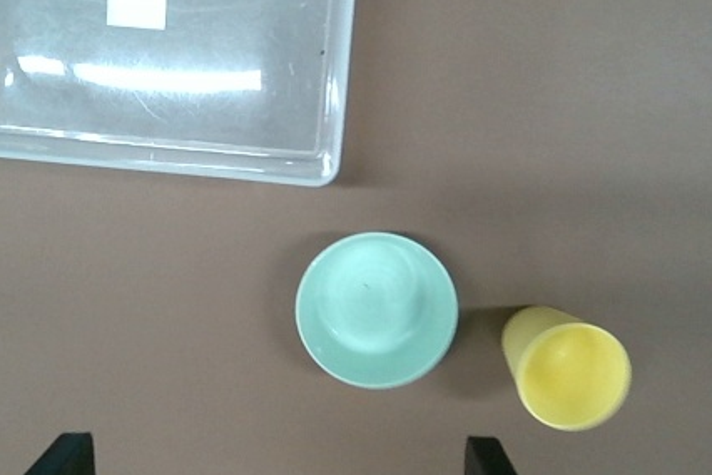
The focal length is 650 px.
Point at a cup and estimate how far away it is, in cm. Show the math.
Pixel: (569, 365)
Edge pixels: (502, 345), (624, 398)
Size in pixels = sqrt((624 - 502)**2 + (398 - 345)**2) = 133 px
Real size ~ 9.2 cm
Depth = focal length * real size / size in pixels = 650 * 9.2 / 133 = 45.0 cm
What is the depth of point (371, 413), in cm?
54.1
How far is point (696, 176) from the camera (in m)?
0.505
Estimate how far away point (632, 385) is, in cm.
53.3
